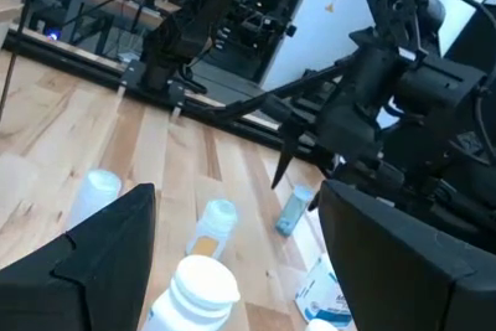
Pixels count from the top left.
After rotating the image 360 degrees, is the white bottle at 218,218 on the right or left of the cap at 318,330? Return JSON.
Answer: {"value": "left"}
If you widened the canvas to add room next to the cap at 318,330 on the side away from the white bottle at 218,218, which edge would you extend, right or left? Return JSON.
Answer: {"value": "right"}
